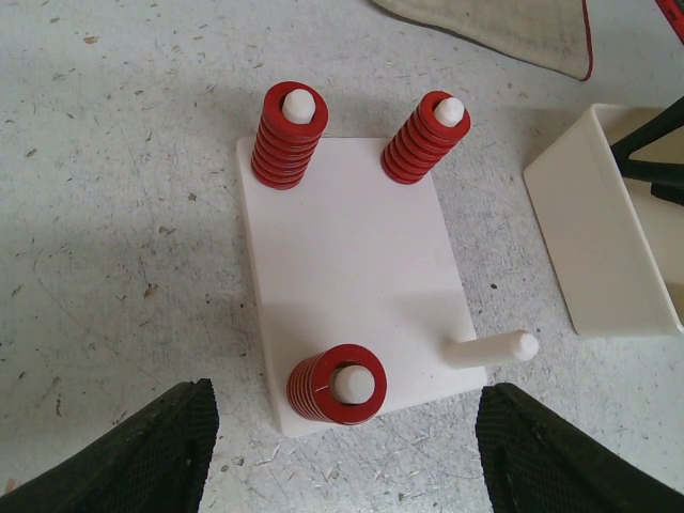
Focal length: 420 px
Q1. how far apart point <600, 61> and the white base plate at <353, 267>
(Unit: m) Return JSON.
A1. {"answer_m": 0.355}

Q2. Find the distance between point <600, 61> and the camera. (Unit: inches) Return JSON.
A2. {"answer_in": 15.7}

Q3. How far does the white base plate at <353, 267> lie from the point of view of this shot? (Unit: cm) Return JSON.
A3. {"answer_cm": 23.1}

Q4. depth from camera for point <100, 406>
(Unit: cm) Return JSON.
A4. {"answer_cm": 18.2}

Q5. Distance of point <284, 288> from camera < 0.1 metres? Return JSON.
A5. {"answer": false}

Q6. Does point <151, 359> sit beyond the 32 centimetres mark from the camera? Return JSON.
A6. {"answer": false}

